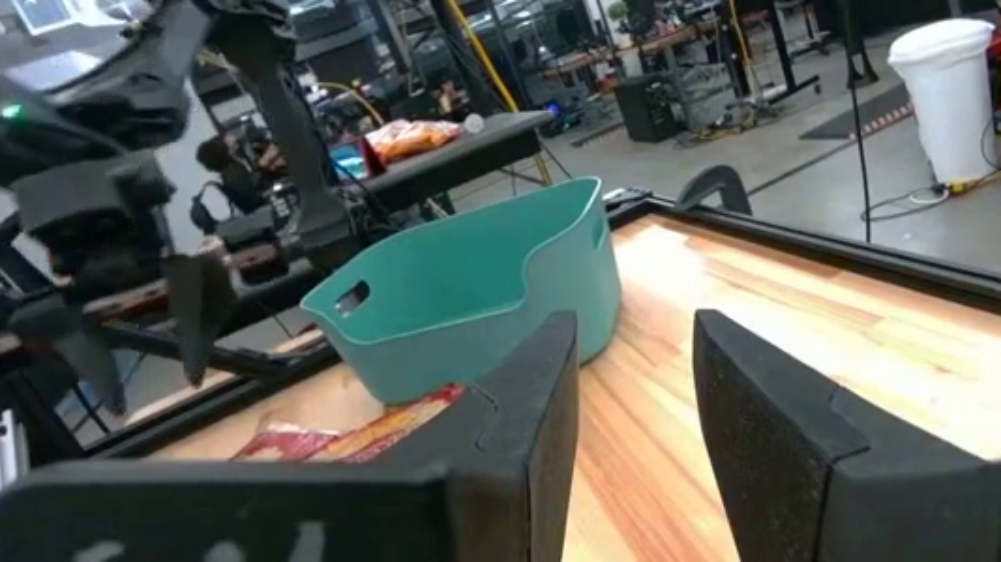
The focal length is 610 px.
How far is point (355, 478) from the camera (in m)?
0.04
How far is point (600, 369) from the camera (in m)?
0.50
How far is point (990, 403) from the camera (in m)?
0.33
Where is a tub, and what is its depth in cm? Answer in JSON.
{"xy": [475, 293], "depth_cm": 67.3}
